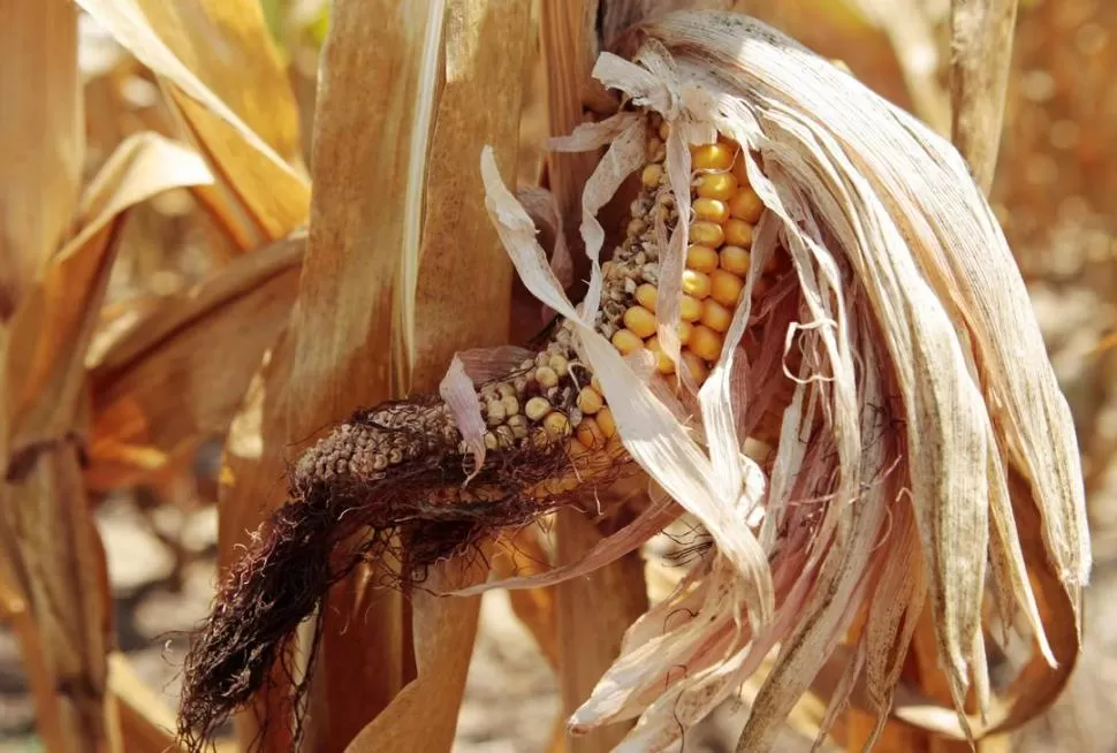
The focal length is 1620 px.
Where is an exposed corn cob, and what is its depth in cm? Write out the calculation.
Pixel: (621, 320)
Edge pixels: (303, 479), (762, 206)
Span in pixels = √((762 - 303)² + (479 - 206)²) = 534 px
Physical span ≈ 14.1 cm
Distance from the camera = focal length · physical span / span in pixels = 1620 · 14.1 / 534 = 42.8 cm
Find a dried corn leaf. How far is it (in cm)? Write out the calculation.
Pixel: (83, 288)
Edge pixels: (14, 451), (157, 136)
Span in pixels = √((157 - 14)² + (451 - 136)²) = 346 px
Physical span ≈ 11.9 cm
Distance from the camera = focal length · physical span / span in pixels = 1620 · 11.9 / 346 = 55.7 cm
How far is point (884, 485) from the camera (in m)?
0.42
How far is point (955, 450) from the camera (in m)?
0.40
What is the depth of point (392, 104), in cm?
45.6
